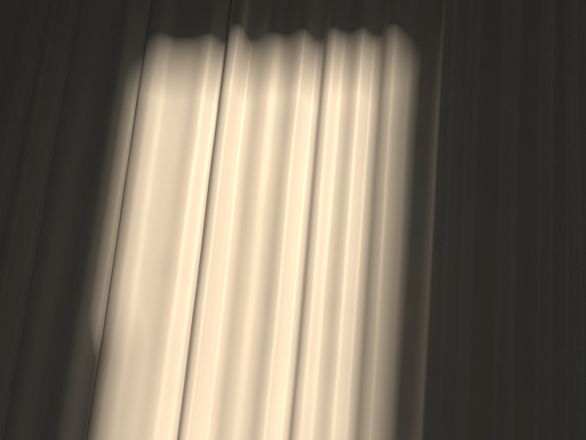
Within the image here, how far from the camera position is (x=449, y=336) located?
4.80 meters

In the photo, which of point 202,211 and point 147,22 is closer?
point 202,211

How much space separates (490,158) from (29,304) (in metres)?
2.97

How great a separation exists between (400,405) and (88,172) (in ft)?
8.35

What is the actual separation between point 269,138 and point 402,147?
2.74 feet

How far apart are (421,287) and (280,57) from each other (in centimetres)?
181

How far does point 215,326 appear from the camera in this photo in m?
5.15

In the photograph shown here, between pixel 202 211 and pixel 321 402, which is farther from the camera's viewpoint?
pixel 202 211

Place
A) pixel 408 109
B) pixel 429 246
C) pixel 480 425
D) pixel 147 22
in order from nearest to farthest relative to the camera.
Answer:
pixel 480 425 → pixel 429 246 → pixel 408 109 → pixel 147 22

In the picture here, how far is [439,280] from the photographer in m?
4.86

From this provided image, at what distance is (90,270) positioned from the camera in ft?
17.8

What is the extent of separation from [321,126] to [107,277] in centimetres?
165

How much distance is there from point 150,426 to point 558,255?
2.53 m

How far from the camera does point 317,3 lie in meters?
5.79

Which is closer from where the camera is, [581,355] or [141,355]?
[581,355]

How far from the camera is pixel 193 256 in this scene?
17.6 ft

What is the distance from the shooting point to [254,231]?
5.28 meters

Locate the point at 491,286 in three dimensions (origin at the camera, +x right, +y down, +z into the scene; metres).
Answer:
(1.11, 0.37, 4.80)

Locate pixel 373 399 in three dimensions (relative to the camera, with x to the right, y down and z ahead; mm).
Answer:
(450, 998, 4719)

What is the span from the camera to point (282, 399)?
4926 millimetres

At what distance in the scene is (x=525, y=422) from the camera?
4.51m

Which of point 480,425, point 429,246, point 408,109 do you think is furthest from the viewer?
point 408,109

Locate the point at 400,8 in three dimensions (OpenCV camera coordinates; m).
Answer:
(0.68, -1.32, 5.58)
